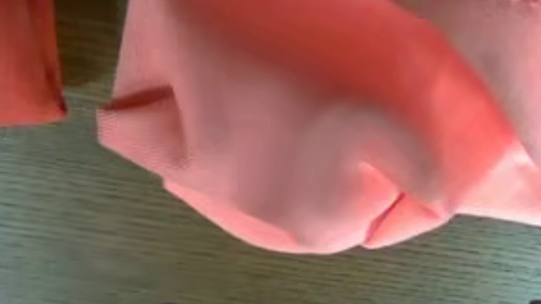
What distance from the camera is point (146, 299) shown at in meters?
0.194

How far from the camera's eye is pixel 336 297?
0.620 feet

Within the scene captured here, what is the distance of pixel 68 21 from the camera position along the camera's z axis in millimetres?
162

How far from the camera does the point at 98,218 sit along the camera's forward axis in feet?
0.604

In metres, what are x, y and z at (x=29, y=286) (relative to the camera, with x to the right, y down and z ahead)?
(-0.070, 0.039, 0.195)

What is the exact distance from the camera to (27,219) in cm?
18.6

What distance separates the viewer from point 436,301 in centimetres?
18.7

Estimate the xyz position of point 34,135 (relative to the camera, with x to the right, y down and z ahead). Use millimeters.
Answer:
(-62, -5, 175)

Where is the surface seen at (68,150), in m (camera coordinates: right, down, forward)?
(-0.054, -0.001, 0.176)

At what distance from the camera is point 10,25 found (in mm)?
142

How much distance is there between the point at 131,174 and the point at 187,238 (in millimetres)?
25

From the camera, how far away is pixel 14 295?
0.197 meters

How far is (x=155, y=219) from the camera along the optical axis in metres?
0.183
